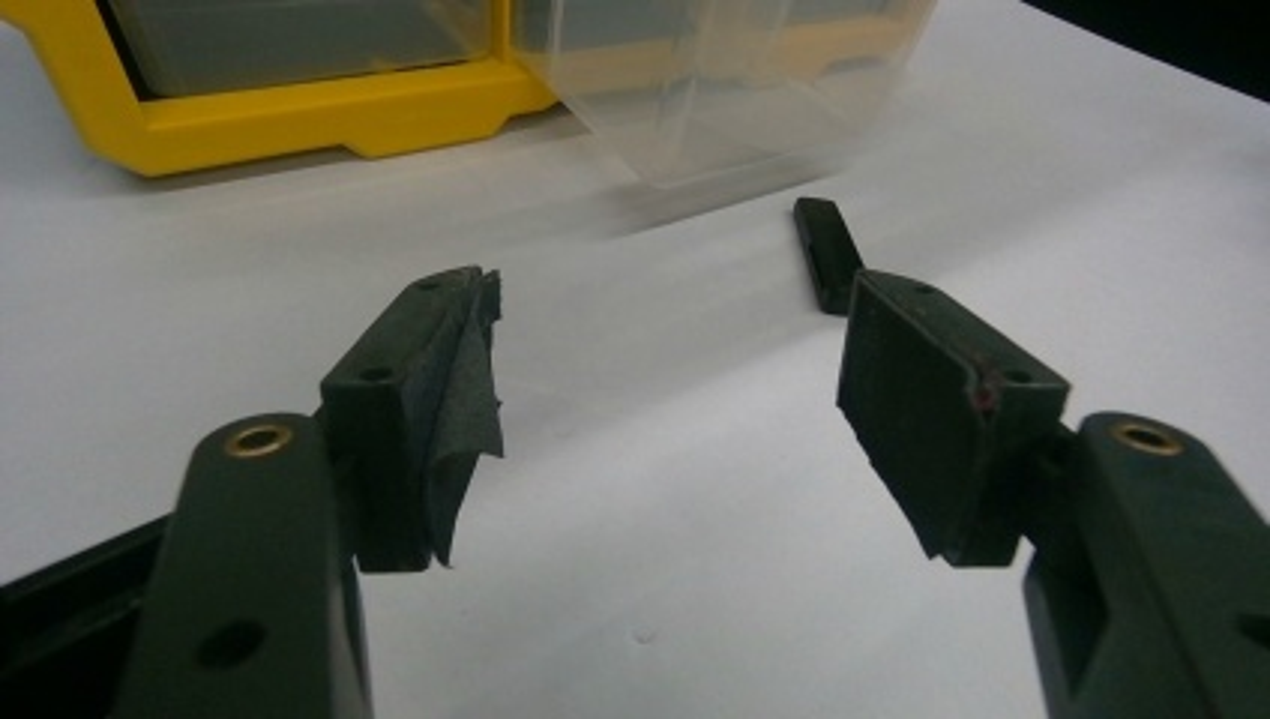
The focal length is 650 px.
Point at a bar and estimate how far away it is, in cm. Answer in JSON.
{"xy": [825, 253], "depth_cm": 23.0}
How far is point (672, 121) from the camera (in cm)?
19.4
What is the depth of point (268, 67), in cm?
21.2
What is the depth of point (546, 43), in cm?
22.9
